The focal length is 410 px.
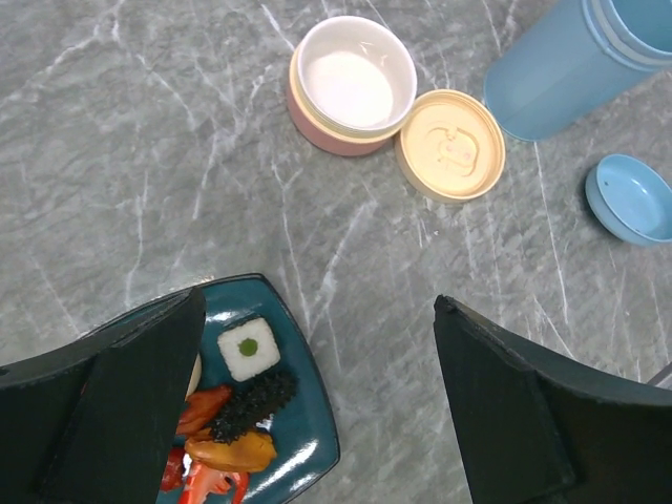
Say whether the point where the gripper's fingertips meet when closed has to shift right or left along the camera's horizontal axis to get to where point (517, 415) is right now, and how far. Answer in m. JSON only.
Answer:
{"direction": "right", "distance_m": 0.043}

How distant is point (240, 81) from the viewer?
38.7 centimetres

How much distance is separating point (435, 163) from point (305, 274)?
0.577 ft

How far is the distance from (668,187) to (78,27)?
62.8 cm

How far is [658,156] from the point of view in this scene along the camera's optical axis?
506 mm

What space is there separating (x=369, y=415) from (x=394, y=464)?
0.05 m

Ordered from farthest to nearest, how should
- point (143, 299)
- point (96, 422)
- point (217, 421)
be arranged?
point (143, 299) → point (217, 421) → point (96, 422)

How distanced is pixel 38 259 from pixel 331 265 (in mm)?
239

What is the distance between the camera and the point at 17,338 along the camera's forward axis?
12.20 inches

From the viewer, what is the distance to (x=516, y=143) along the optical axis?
0.46m

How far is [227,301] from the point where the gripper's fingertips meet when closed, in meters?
0.20

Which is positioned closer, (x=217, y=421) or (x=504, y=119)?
(x=217, y=421)

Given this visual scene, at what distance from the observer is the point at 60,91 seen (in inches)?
13.63

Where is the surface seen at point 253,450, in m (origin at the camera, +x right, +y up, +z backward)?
(-0.062, -0.149, -0.310)

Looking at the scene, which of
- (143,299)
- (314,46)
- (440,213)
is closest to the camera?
(143,299)

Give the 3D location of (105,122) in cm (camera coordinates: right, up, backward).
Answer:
(-19.8, 11.4, -35.1)

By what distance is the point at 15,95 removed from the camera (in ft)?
1.11

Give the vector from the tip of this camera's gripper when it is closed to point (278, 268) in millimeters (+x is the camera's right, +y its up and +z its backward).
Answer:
(-44, 6, -218)

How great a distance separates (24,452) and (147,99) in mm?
363

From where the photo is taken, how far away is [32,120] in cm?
33.7

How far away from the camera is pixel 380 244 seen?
395mm

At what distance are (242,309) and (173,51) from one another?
24.6cm

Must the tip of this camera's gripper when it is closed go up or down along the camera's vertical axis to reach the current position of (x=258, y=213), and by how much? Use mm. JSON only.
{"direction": "up", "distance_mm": 55}

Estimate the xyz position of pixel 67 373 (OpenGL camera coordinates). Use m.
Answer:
(-0.050, -0.022, -0.077)

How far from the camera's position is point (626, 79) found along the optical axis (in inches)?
13.56

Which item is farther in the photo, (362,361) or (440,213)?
(440,213)

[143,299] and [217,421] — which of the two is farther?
[143,299]
